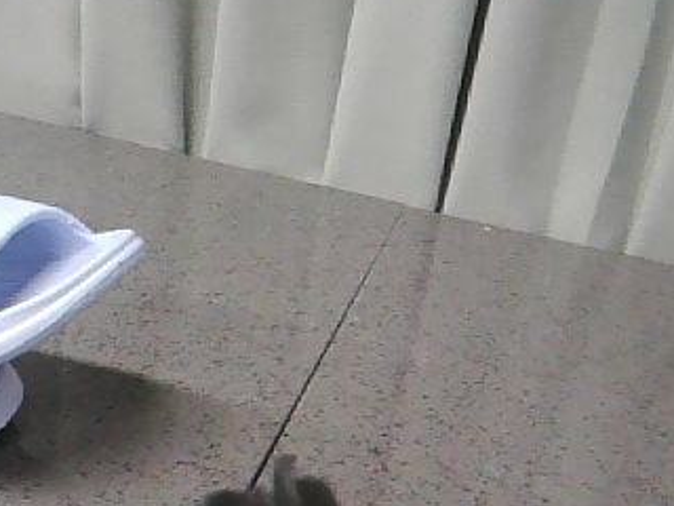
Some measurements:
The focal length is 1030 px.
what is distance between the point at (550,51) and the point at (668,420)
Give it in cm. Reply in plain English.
28.6 cm or so.
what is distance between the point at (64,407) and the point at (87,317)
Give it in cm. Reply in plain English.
8.9 cm or so.
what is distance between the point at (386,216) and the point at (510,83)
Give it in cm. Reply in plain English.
12.4 cm or so.
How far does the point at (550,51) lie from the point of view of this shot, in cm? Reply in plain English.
I'd estimate 72.1 cm.
